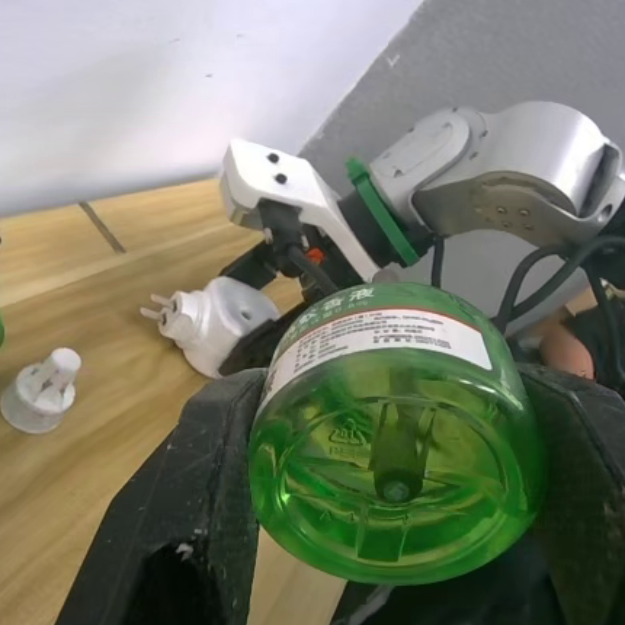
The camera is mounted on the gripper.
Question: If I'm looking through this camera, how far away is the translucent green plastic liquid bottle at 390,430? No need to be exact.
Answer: approximately 8 cm

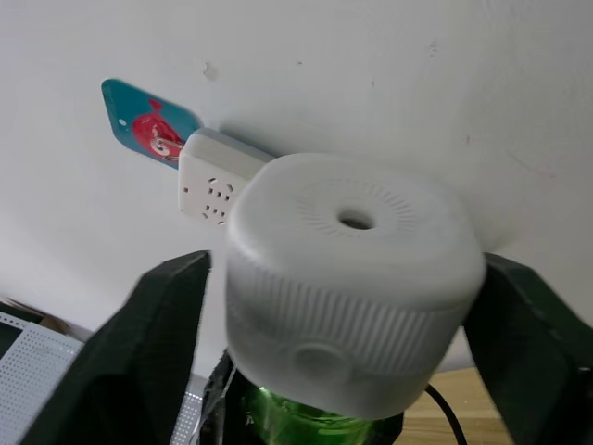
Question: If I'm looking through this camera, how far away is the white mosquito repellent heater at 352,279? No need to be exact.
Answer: approximately 7 cm

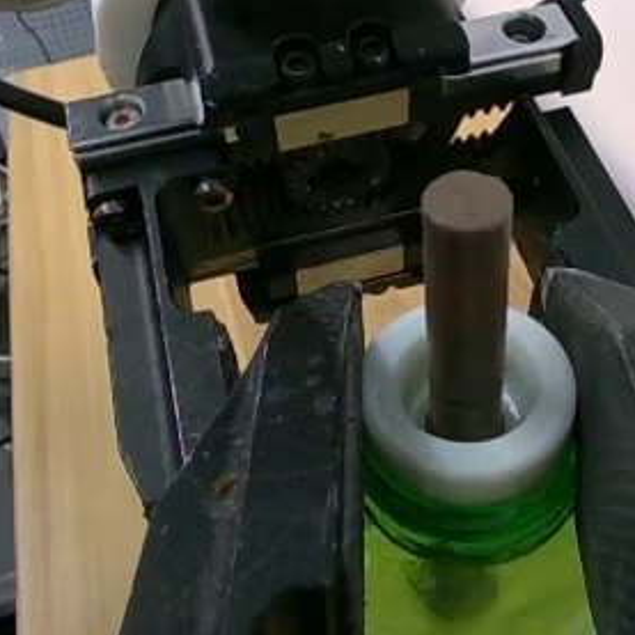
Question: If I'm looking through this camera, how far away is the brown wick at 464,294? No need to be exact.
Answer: approximately 8 cm

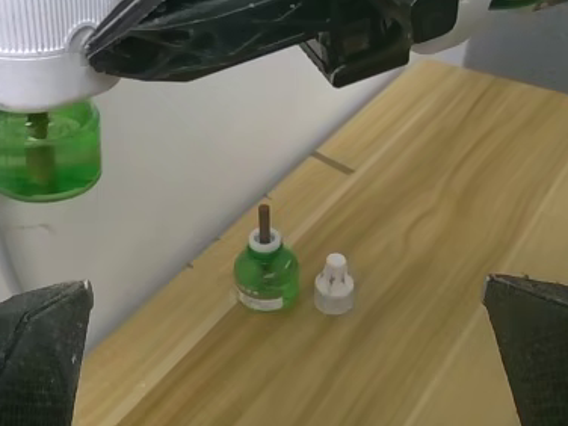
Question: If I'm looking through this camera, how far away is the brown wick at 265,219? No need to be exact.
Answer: approximately 39 cm

